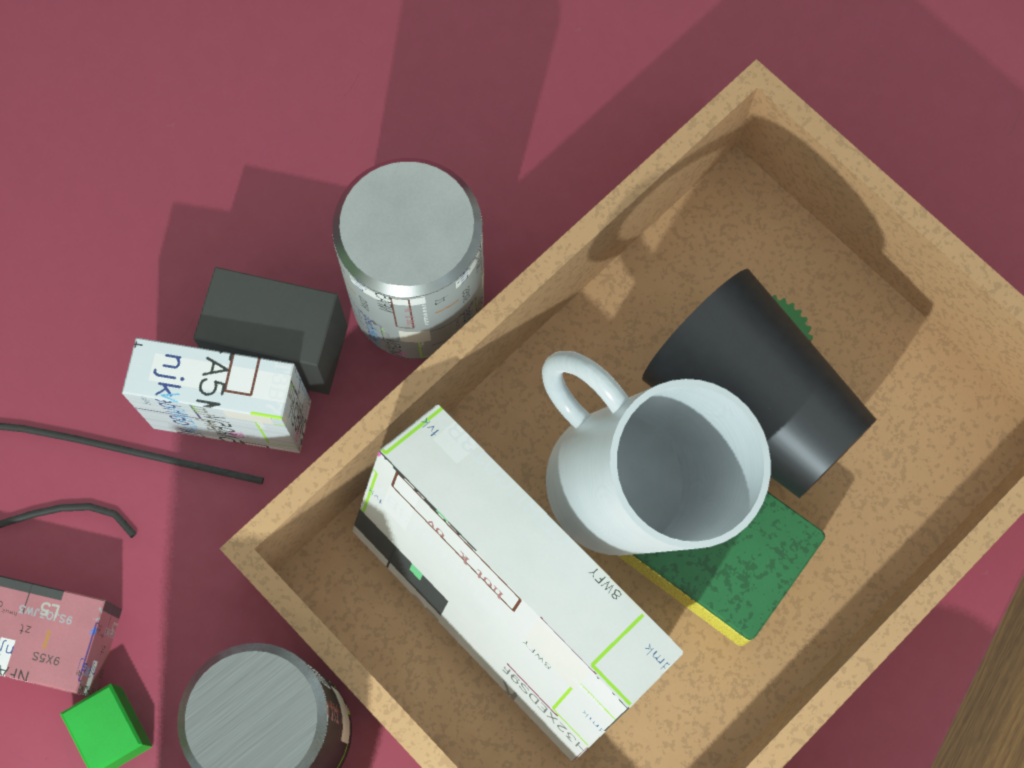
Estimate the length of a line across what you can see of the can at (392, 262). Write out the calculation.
Actual size ≈ 7.0 cm
Endpoints: (344, 277), (482, 237)
Size in the image = √((482 − 344)² + (277 − 237)²) = 144 px
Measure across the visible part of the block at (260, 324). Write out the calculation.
Actual size ≈ 7.8 cm
Endpoints: (202, 308), (341, 347)
Size in the image = √((341 − 202)² + (347 − 308)²) = 144 px
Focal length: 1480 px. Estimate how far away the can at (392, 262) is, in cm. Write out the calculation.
Depth = focal length × actual size / size in the image = 1480 × 7.0 / 144 = 71.9 cm
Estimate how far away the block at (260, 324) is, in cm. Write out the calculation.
Depth = focal length × actual size / size in the image = 1480 × 7.8 / 144 = 80.2 cm
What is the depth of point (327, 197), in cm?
84.8
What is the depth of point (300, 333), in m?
0.766
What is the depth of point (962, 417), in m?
0.811
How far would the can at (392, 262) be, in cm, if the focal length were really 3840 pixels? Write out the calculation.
Depth = focal length × actual size / size in the image = 3840 × 7.0 / 144 = 186.7 cm
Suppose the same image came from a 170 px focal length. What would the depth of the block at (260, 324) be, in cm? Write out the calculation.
Depth = focal length × actual size / size in the image = 170 × 7.8 / 144 = 9.2 cm
